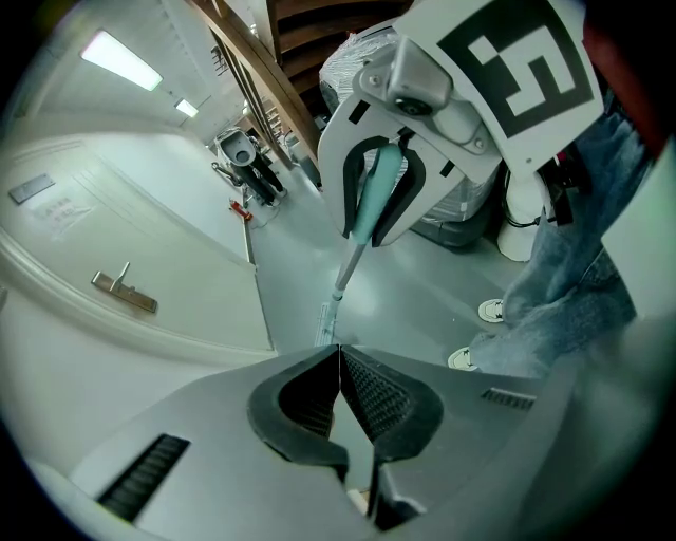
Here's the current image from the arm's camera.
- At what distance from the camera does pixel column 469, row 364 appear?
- 61.6 cm.
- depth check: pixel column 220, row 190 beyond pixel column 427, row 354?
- Yep.
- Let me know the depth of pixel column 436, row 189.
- 10.6 cm.
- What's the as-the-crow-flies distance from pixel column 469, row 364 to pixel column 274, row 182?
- 305.5 cm.
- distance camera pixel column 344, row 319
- 107.7 cm.
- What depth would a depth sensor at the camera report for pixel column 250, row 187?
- 210.4 cm.
